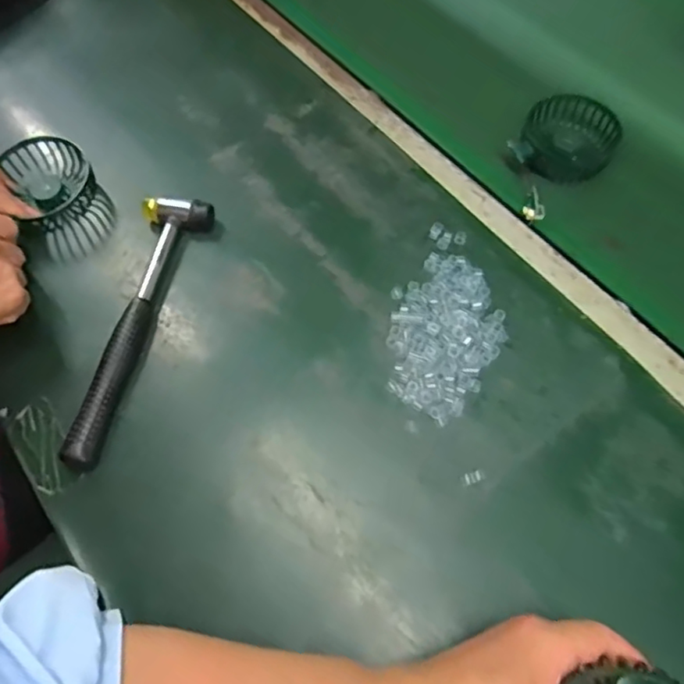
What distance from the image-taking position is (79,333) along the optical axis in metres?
0.486

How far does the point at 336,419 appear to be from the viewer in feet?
1.454

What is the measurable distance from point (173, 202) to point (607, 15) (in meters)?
0.603

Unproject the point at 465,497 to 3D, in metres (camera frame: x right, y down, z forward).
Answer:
(0.086, 0.109, 0.413)

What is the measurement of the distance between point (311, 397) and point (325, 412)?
1.7cm

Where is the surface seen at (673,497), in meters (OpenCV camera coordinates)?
(0.227, 0.107, 0.404)

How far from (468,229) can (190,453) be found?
301 millimetres

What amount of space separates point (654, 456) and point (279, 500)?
271 mm

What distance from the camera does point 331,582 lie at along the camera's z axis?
1.283 ft

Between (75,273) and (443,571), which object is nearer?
(443,571)

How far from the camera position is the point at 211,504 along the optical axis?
16.85 inches

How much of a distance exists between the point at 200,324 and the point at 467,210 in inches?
10.15

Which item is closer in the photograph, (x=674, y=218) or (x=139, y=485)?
(x=139, y=485)

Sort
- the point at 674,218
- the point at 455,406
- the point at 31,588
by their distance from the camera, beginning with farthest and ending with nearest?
the point at 674,218 → the point at 455,406 → the point at 31,588

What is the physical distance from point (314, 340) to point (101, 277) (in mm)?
205

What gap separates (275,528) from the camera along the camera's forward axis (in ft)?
1.364

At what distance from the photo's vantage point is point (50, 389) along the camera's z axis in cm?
45.9

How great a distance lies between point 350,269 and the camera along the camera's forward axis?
506 millimetres

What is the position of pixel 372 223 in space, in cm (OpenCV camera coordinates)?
(2.8, -10.6, 52.9)

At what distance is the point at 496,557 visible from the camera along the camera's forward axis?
0.398 m

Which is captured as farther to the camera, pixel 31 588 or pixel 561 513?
pixel 561 513

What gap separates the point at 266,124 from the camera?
0.587 metres

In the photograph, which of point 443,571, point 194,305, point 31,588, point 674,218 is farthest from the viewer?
point 674,218
